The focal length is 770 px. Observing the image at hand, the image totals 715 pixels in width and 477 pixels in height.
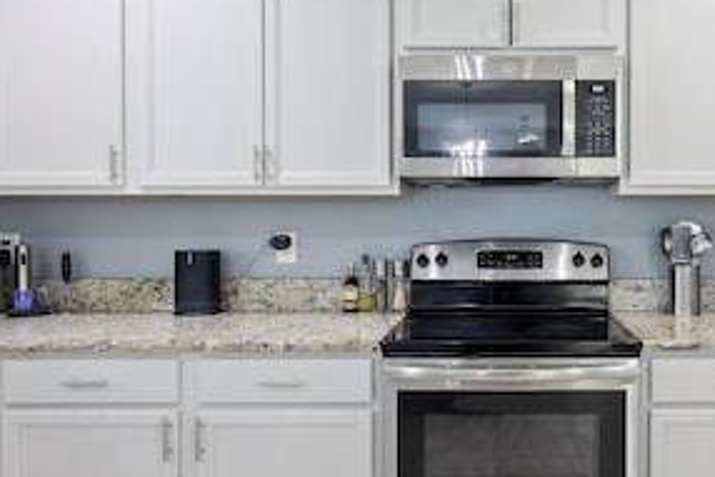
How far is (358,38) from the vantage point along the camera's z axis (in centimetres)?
269

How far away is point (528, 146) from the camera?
8.16 ft

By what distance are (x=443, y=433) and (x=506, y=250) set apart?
76 centimetres

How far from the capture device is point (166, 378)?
2.49 metres

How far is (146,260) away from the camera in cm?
316

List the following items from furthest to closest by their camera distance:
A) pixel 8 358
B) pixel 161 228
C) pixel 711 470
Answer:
pixel 161 228 → pixel 8 358 → pixel 711 470

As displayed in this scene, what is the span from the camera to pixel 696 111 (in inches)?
98.2

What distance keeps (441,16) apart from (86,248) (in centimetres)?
163

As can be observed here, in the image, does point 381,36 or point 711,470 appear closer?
point 711,470

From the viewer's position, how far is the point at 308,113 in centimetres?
274

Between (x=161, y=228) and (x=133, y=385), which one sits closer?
(x=133, y=385)

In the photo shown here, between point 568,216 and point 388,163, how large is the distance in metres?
0.73

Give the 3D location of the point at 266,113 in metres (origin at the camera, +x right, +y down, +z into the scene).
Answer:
(-0.30, -0.43, 2.77)

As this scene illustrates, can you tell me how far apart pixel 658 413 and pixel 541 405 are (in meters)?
0.36

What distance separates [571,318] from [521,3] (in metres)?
1.09

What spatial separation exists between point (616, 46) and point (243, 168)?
1.34m

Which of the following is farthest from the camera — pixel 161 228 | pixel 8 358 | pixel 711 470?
pixel 161 228

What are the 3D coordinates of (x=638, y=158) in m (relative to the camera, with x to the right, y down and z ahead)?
(0.97, -0.28, 2.53)

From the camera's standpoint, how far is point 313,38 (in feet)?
8.94

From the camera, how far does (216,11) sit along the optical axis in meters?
2.79

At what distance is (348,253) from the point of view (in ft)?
9.91

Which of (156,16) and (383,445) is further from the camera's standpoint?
(156,16)

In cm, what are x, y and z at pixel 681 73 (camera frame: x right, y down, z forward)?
(111, -57, 250)
